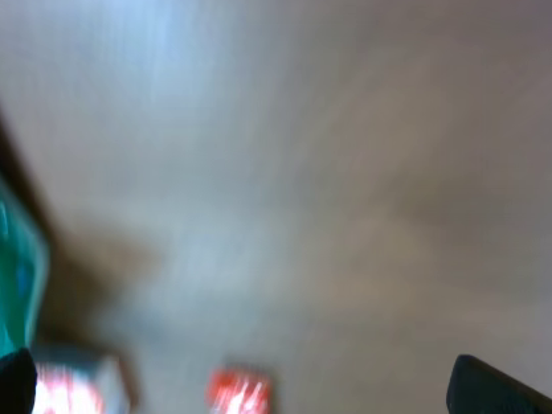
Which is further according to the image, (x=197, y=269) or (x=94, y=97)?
(x=197, y=269)

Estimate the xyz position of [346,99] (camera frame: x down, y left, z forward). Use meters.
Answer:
(-0.038, -0.024, 0.155)

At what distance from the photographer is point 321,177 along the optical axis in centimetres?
17.0

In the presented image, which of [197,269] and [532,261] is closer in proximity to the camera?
[532,261]

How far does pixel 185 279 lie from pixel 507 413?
0.165 metres

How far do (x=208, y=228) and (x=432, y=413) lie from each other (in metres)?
0.134

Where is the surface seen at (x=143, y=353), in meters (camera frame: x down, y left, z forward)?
(0.090, 0.081, 0.255)

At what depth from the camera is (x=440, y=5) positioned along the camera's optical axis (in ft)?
0.443

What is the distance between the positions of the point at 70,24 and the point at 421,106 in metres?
0.147

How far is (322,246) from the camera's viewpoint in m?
0.183

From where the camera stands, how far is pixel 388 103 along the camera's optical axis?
0.151 m

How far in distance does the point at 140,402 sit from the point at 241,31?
0.243m

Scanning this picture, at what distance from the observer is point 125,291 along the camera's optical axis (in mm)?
237

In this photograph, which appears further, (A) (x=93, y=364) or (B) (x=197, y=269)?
(A) (x=93, y=364)

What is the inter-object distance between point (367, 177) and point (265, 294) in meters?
0.076

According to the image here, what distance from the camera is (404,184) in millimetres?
161

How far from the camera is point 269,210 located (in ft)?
0.605

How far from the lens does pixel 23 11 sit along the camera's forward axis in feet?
0.603

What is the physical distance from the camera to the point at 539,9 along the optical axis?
128 millimetres

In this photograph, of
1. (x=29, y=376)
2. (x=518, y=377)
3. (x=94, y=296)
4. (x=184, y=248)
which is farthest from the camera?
(x=94, y=296)

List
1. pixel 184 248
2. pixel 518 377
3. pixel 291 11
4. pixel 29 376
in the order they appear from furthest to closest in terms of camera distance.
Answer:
1. pixel 184 248
2. pixel 518 377
3. pixel 291 11
4. pixel 29 376

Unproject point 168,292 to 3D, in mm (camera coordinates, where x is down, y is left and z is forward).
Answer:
(46, 58, 226)

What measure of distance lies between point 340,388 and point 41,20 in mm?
221
